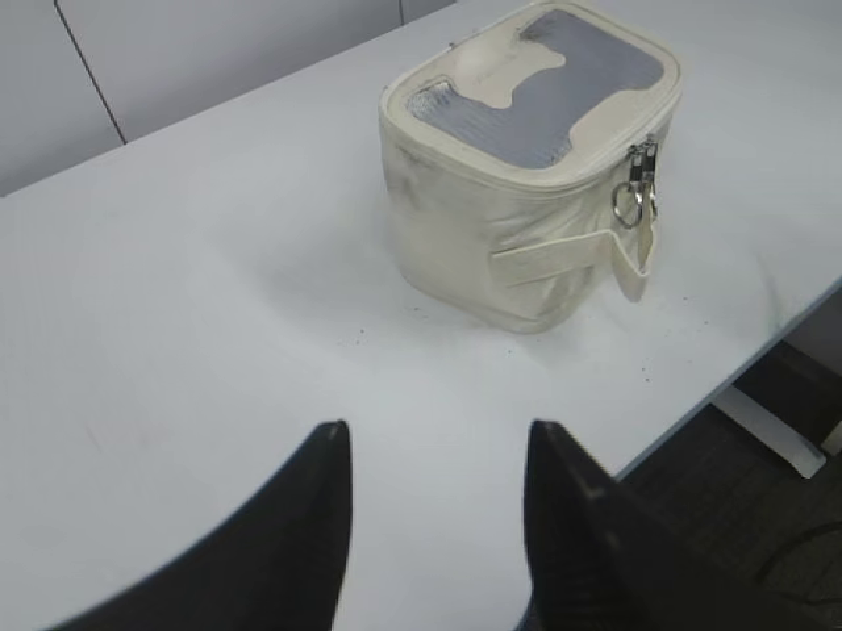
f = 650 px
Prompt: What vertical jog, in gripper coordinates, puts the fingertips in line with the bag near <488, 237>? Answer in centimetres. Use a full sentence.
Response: The up/down offset of the bag near <488, 237> from the tool axis, in the gripper's own frame, is 3.3 cm down.

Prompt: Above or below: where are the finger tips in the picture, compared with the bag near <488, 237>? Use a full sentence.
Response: In the picture, the finger tips are below the bag near <488, 237>.

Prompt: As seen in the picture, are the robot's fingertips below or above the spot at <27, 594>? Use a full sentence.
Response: In the picture, the robot's fingertips are above the spot at <27, 594>.

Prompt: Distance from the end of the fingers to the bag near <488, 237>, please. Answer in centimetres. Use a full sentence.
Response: Right now, the bag near <488, 237> is 28.7 cm from the gripper tips.

